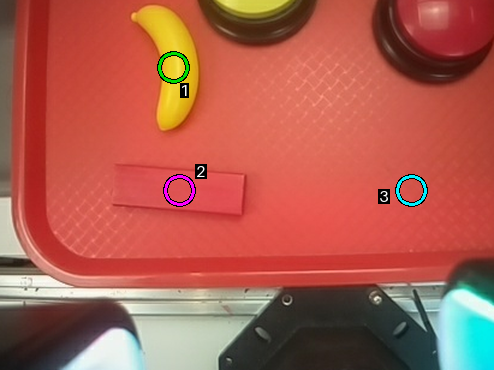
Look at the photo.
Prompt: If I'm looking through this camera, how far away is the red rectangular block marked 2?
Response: Around 276 mm

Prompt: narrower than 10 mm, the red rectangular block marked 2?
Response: No

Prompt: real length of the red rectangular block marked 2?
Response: Around 92 mm

